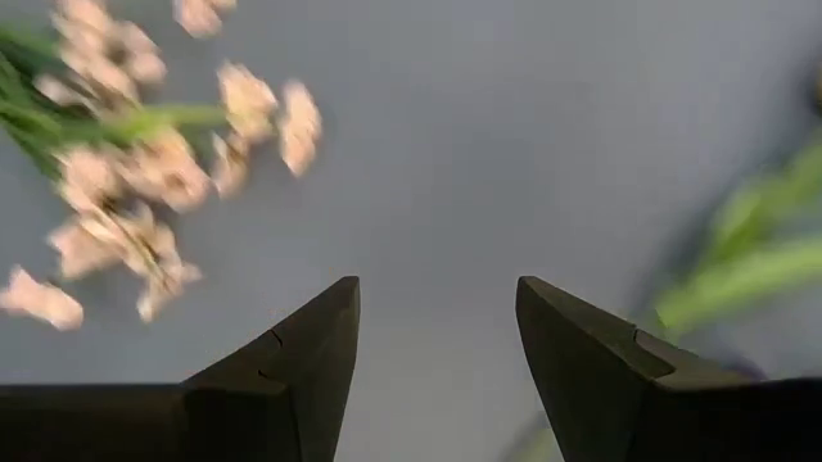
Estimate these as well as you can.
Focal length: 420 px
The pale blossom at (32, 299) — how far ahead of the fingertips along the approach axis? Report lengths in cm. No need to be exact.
Looks like 7 centimetres.
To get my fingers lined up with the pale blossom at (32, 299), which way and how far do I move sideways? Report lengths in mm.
187 millimetres left to line up with the pale blossom at (32, 299).
